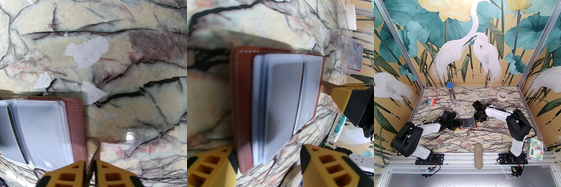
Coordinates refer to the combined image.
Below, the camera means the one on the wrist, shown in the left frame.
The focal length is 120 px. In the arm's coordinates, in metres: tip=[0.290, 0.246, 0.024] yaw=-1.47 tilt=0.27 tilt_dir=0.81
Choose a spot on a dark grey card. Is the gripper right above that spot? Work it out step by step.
Dark grey card: at (2, 128)
Going straight down, the gripper lands at: (98, 139)
Offset right in the picture ≈ -0.118 m
Offset up in the picture ≈ 0.000 m
Picture right, in the arm's axes = (cos(yaw), sin(yaw)) = (cos(-1.47), sin(-1.47)) = (0.101, -0.995)
Picture up, in the arm's axes = (-sin(yaw), cos(yaw)) = (0.995, 0.101)
Move = offset right × picture right + offset up × picture up = -0.118 × (0.101, -0.995) + 0.000 × (0.995, 0.101) = (-0.012, 0.117) m
New position = tip + move = (0.290, 0.246) + (-0.012, 0.117) = (0.278, 0.363) m
Length of the move = √((-0.012)² + 0.117²) = 0.118 m
Lined up (within 0.02 m)? 0.118 ≥ 0.02, so no
